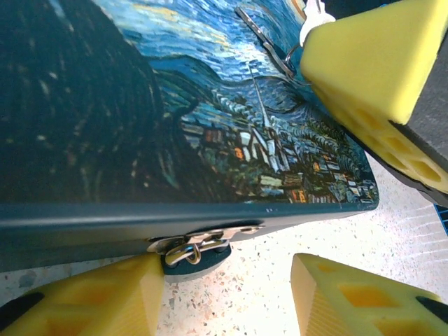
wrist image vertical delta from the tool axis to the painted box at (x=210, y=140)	Up by 50 millimeters
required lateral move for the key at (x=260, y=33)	Right
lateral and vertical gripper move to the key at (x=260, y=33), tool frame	Right by 11 millimeters and up by 71 millimeters
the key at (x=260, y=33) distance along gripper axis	41 millimeters
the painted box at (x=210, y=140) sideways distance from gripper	Left by 4 millimeters
